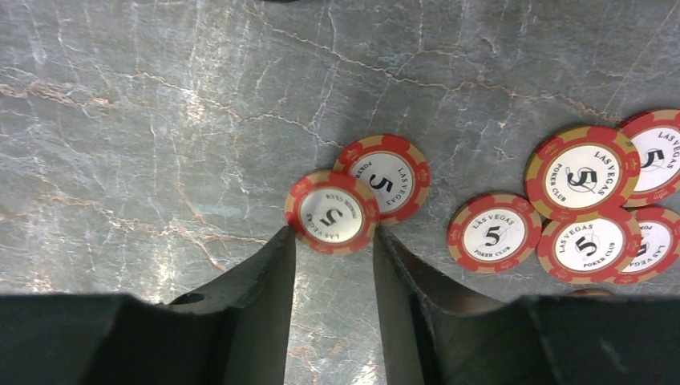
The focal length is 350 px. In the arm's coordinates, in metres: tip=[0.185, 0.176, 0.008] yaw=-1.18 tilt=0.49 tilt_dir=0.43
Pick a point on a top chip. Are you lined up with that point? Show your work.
Top chip: at (381, 160)
Going straight down, the gripper lands at: (334, 232)
Gap right in the picture ≈ 0.018 m
Gap up in the picture ≈ 0.033 m
Picture right, in the arm's axes = (cos(yaw), sin(yaw)) = (cos(-1.18), sin(-1.18)) = (0.381, -0.925)
Picture up, in the arm's axes = (-sin(yaw), cos(yaw)) = (0.925, 0.381)
Move = gap right × picture right + gap up × picture up = 0.018 × (0.381, -0.925) + 0.033 × (0.925, 0.381) = (0.037, -0.004) m
New position = tip + move = (0.185, 0.176) + (0.037, -0.004) = (0.222, 0.172) m
Distance to move = √(0.037² + (-0.004)²) = 0.037 m
Lined up (within 0.02 m)? 0.037 ≥ 0.02, so no
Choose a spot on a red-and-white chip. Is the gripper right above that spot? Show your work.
Red-and-white chip: at (494, 228)
Going straight down, the gripper lands at: (334, 232)
Gap right in the picture ≈ 0.069 m
Gap up in the picture ≈ 0.001 m
Picture right, in the arm's axes = (cos(yaw), sin(yaw)) = (cos(-1.18), sin(-1.18)) = (0.381, -0.925)
Picture up, in the arm's axes = (-sin(yaw), cos(yaw)) = (0.925, 0.381)
Move = gap right × picture right + gap up × picture up = 0.069 × (0.381, -0.925) + 0.001 × (0.925, 0.381) = (0.027, -0.063) m
New position = tip + move = (0.185, 0.176) + (0.027, -0.063) = (0.212, 0.113) m
Distance to move = √(0.027² + (-0.063)²) = 0.069 m
Lined up (within 0.02 m)? 0.069 ≥ 0.02, so no
